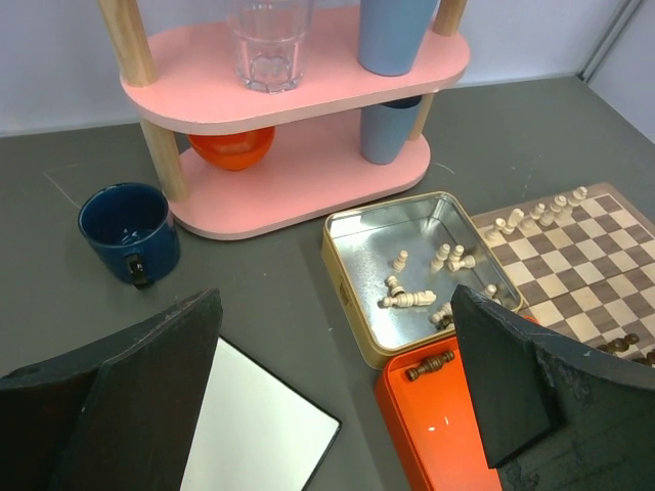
Query: Please estimate the fingertips' distance from the orange tray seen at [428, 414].
A: 12.5 inches B: 8.1 inches
Result: A
